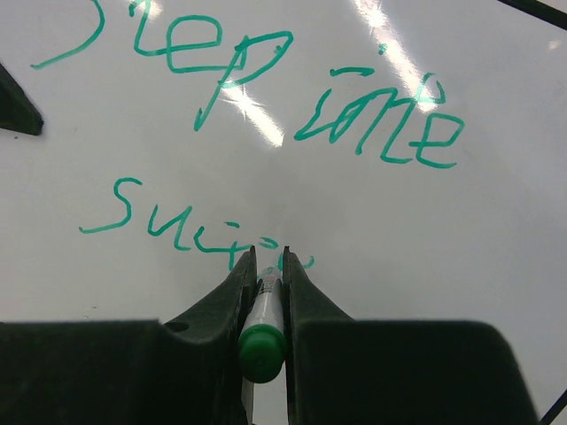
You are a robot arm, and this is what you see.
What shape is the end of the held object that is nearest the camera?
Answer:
Round, like a short cylinder
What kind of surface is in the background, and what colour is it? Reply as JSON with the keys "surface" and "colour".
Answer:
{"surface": "whiteboard", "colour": "white"}
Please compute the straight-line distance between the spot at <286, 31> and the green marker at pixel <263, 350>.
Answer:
approximately 0.156 m
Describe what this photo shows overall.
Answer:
A black gripper holds a marker with a green end in front of a glossy white surface. Handwriting in green ink runs across the surface, and bright light reflects off it near the top. Other dark objects show at the left edge and the right-hand corners.
